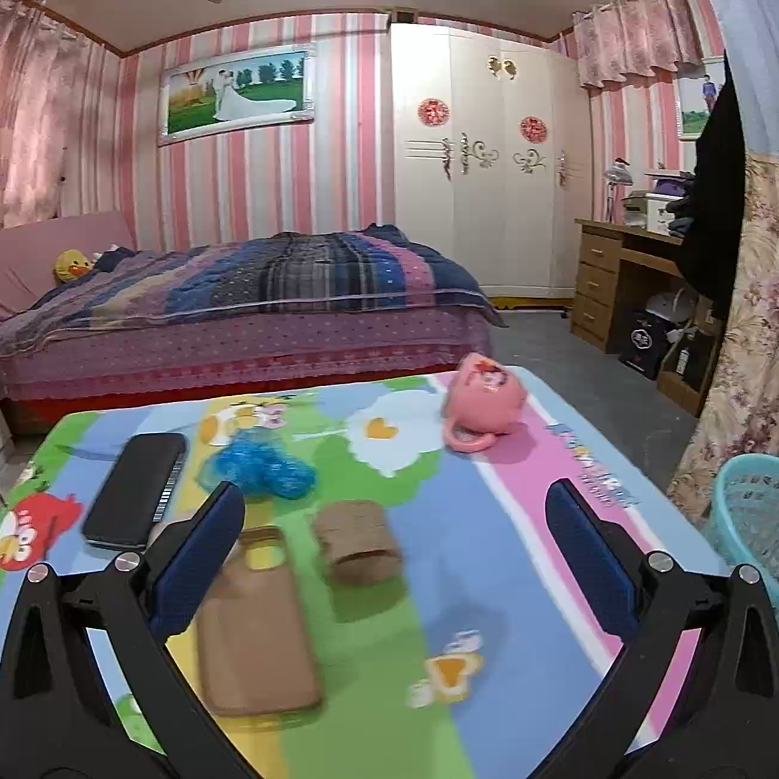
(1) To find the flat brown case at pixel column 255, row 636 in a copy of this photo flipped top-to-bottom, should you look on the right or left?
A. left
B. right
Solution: A
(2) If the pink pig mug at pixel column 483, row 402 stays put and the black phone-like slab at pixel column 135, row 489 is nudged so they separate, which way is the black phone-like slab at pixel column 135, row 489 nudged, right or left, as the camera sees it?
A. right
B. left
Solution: B
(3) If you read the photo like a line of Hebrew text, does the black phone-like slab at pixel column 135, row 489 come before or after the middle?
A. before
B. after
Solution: B
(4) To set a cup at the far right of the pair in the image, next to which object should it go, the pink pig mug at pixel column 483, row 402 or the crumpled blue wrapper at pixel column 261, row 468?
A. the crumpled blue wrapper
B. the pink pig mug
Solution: B
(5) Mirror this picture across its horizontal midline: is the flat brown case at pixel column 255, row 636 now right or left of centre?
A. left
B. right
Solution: A
